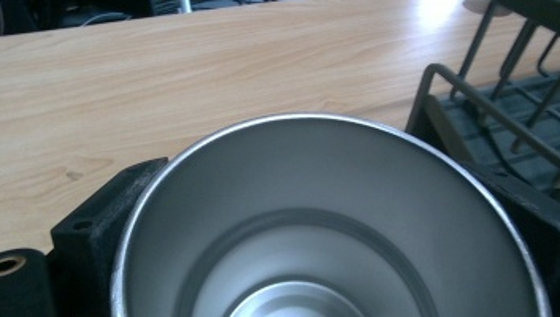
- What's the difference between how far the point at <435, 13> is and how far the point at <224, 157> is from the camera? A rough figure will do.
- 0.29 meters
- What's the difference between how far the point at <451, 42> is and how far the point at <118, 164> is from the camera? A rough figure will do.
- 0.12 meters
- What's the difference between how far the point at <475, 152> is and how far the point at <318, 148> is from the camera? A rough figure will do.
- 0.08 meters
- What's the range from the camera to the point at <292, 132>? A rough figure will do.
- 0.08 meters
- How far is the point at <224, 157> located from the point at <451, 42>? A rough figure will do.
- 0.31 meters
